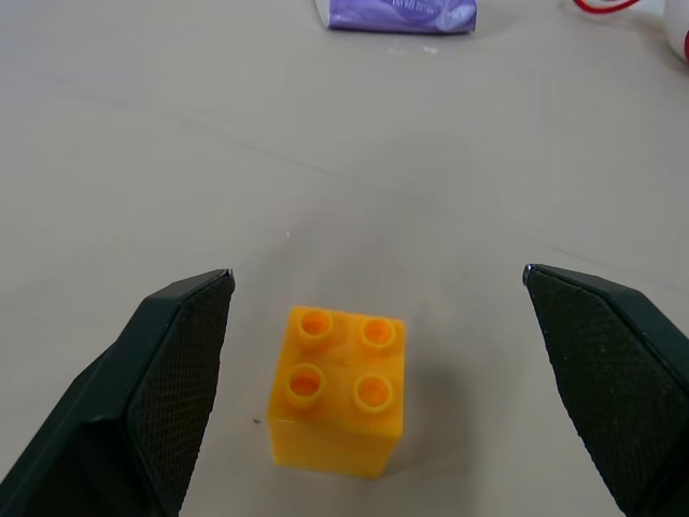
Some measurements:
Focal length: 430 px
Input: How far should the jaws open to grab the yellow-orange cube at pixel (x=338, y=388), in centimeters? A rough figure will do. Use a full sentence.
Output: The width of the yellow-orange cube at pixel (x=338, y=388) is 3 centimeters.
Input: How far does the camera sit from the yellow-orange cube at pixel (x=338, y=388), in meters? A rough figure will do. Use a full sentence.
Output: The yellow-orange cube at pixel (x=338, y=388) is at a depth of 0.11 meters.
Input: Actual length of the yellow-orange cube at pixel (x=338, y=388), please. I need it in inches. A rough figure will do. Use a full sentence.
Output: Taking its longest dimension, the yellow-orange cube at pixel (x=338, y=388) measures about 2 inches.
